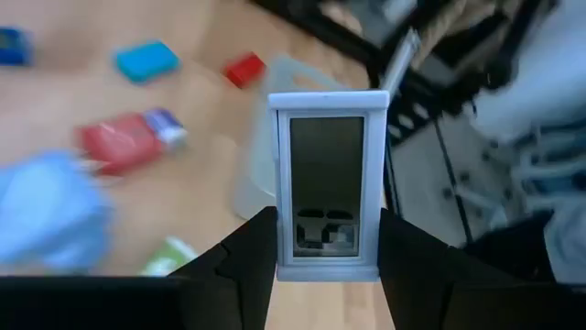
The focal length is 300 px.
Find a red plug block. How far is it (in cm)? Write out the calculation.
Location: (244, 70)
Endpoints: (238, 59), (252, 81)
Apparent size = sqrt((252 - 238)^2 + (81 - 59)^2) = 26 px
Actual size: about 3.6 cm
Distance from the camera = focal length * actual size / apparent size = 300 * 3.6 / 26 = 41.5 cm
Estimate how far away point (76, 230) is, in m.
0.185
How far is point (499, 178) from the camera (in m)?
2.816
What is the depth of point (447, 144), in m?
2.564
